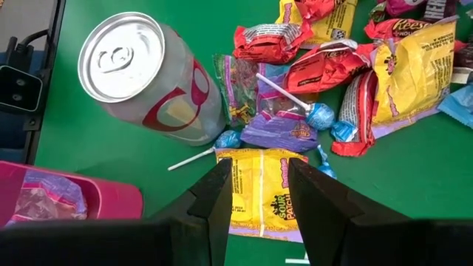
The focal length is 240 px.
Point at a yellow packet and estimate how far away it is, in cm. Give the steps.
Position in the image: (260, 193)
Endpoints: (256, 236), (262, 149)
Size in the image = √((262 - 256)² + (236 - 149)²) = 87 px
Real size ≈ 7.5 cm
Distance = focal length · real size / size in the image = 240 · 7.5 / 87 = 20.7 cm
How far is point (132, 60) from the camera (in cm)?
12.9
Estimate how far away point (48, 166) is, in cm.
27.7
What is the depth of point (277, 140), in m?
0.20
